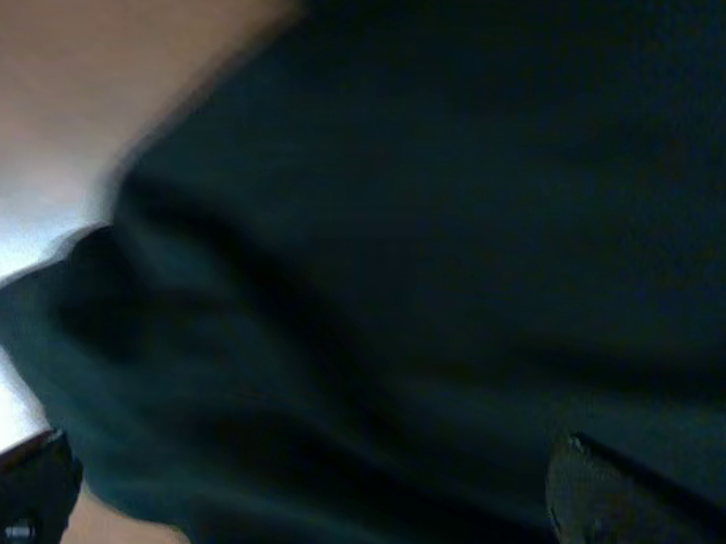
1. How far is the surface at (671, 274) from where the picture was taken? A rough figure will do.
187 mm.
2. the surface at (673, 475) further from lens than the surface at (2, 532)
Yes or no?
Yes.
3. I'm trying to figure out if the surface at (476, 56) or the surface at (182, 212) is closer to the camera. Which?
The surface at (476, 56).
